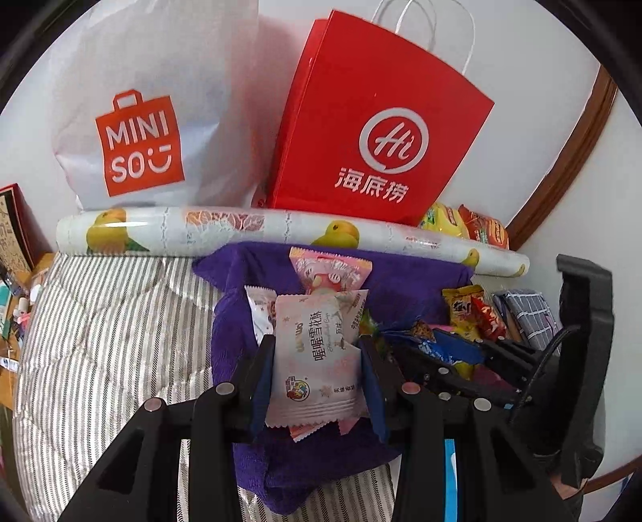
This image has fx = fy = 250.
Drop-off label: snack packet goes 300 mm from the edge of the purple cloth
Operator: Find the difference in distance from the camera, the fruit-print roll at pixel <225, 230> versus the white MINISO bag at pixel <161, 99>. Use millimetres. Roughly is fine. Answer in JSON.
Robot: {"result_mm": 90}
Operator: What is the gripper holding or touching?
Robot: A pale pink snack packet
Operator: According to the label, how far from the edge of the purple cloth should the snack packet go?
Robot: The label says it should go 300 mm from the edge of the purple cloth.
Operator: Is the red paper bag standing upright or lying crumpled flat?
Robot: The red paper bag is standing upright, leaning a little.
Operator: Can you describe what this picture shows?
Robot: A black gripper is at a pale pink snack packet above a purple cloth on a striped bedcover, with more snacks, a long printed roll, a white Mini So bag and a red paper bag behind it.
